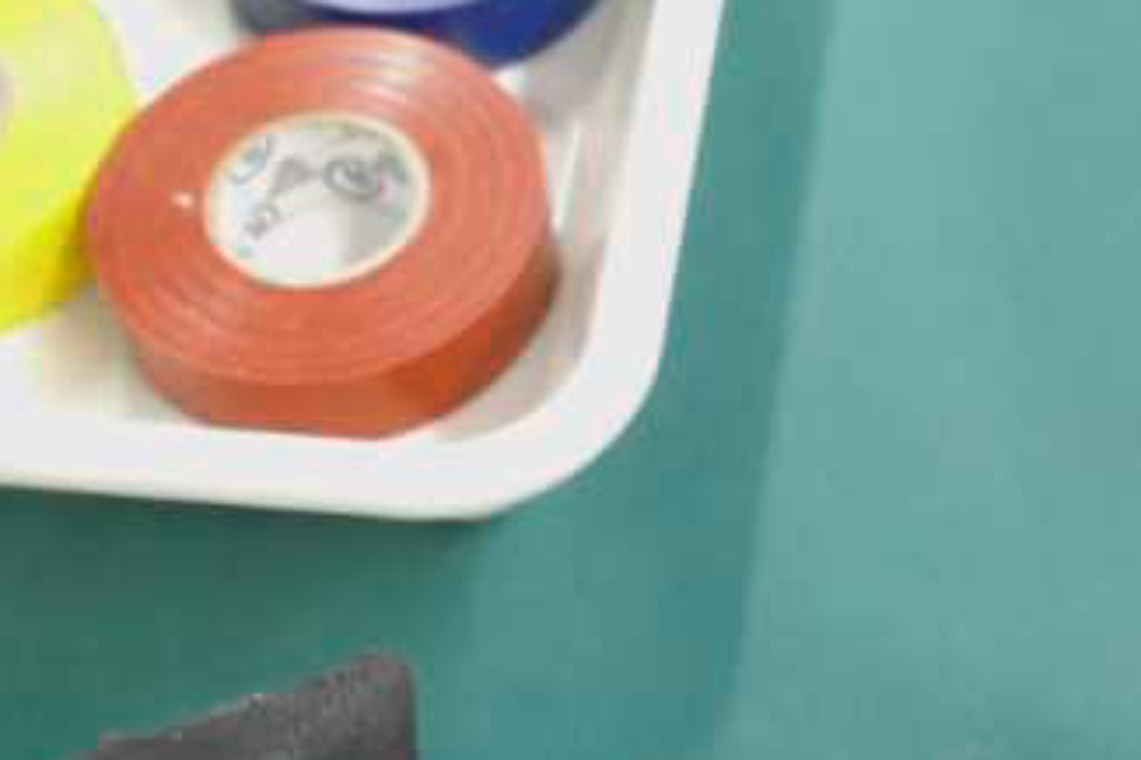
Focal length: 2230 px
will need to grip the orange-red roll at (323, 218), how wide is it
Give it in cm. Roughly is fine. Roughly 7 centimeters.
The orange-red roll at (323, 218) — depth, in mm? Roughly 363 millimeters.
